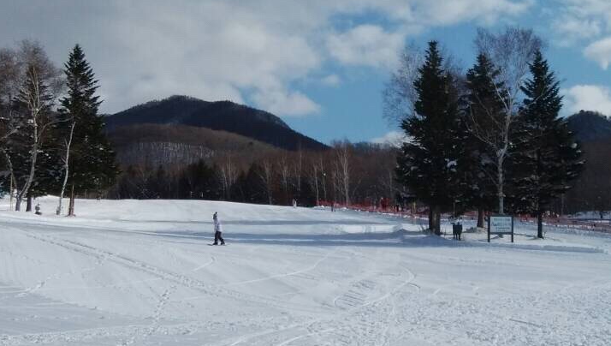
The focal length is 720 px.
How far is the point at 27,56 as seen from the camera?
50.4m

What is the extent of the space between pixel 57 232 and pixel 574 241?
23666mm

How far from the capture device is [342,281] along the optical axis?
70.1 ft

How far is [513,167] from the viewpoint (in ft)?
130

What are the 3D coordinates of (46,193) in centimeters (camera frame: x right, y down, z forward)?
(-2070, 163, 6721)

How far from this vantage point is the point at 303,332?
14086mm

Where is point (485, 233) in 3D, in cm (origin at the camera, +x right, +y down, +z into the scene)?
(982, 332, 3834)

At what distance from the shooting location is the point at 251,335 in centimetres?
1395

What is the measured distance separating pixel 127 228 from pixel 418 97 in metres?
17.5

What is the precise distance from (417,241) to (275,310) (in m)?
20.5

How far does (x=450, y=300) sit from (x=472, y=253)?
40.9 feet

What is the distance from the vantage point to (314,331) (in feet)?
46.7

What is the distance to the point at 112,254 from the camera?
25297 mm

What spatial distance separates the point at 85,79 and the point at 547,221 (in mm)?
36157

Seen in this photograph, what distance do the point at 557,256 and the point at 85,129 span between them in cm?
3972

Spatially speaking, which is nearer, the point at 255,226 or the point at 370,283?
the point at 370,283

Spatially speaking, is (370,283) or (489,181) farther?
(489,181)

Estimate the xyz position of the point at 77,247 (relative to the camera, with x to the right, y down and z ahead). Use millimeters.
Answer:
(-7242, 2447, 26568)

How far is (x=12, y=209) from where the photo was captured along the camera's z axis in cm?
5640

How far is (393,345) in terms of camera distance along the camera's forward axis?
12780 mm
